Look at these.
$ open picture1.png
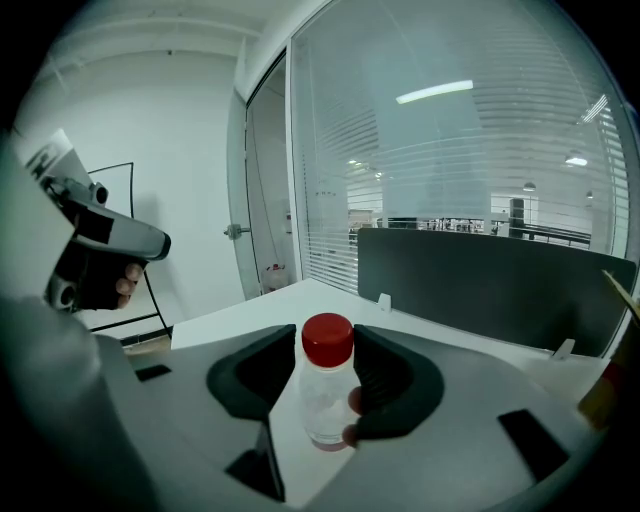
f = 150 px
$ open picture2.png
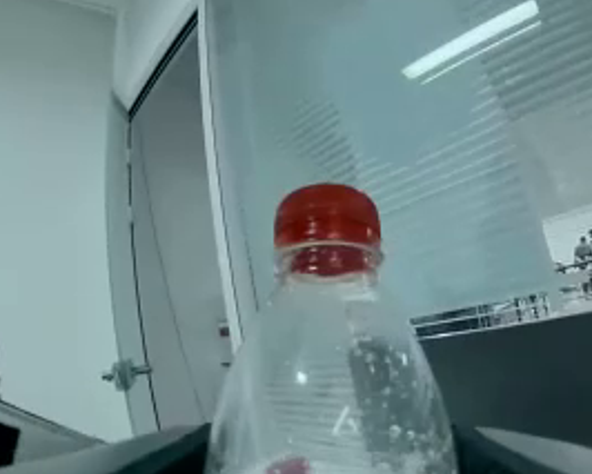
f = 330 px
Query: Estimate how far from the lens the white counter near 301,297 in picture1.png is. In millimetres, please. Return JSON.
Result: {"estimate_mm": 555}
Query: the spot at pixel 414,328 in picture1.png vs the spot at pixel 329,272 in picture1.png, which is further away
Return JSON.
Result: {"estimate": "spot at pixel 329,272 in picture1.png"}
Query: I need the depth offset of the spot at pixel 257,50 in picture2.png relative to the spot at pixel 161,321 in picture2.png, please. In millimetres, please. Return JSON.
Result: {"estimate_mm": -984}
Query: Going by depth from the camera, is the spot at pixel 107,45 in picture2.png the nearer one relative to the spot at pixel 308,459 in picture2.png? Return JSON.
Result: {"estimate": false}
